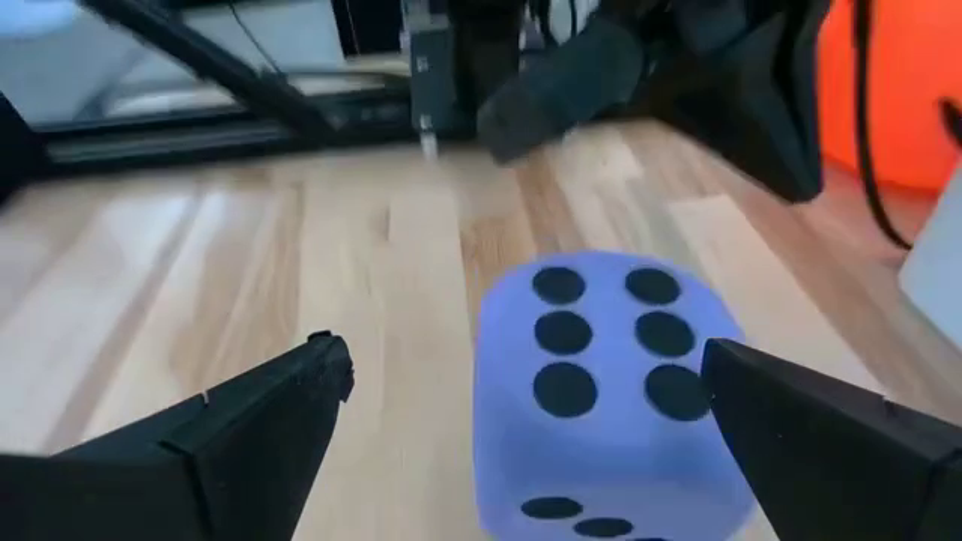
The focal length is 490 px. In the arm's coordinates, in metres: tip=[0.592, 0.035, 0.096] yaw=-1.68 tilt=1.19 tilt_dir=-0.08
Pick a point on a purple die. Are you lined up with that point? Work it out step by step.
Purple die: at (611, 392)
Where the gripper would land, going straight down: (530, 416)
Error right in the picture: about 0.022 m
Error up in the picture: about 0.005 m
Picture right, in the arm's axes = (cos(yaw), sin(yaw)) = (cos(-1.68), sin(-1.68)) = (-0.109, -0.994)
Picture up, in the arm's axes = (-sin(yaw), cos(yaw)) = (0.994, -0.109)
Move = error right * picture right + error up * picture up = 0.022 * (-0.109, -0.994) + 0.005 * (0.994, -0.109) = (0.003, -0.022) m
Target = tip + move = (0.592, 0.035) + (0.003, -0.022) = (0.595, 0.013) m
Length of the move = sqrt(0.003^2 + (-0.022)^2) = 0.022 m
Lined up (within 0.02 m)? 0.022 >= 0.02, so no
